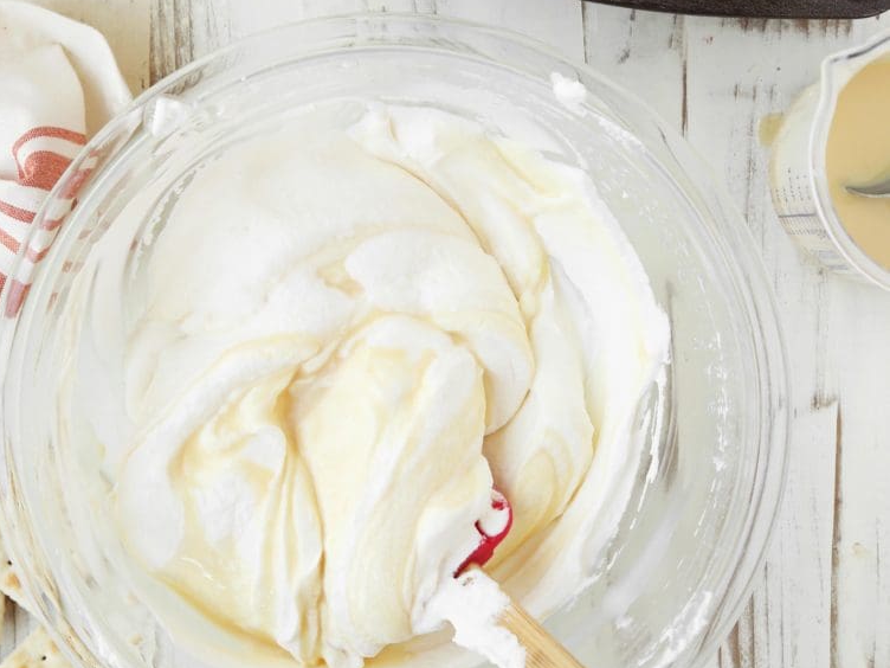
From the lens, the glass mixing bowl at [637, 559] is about 57.0 cm away.
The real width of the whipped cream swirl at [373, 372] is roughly 18.7 cm.
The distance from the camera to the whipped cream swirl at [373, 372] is 54.3 cm.
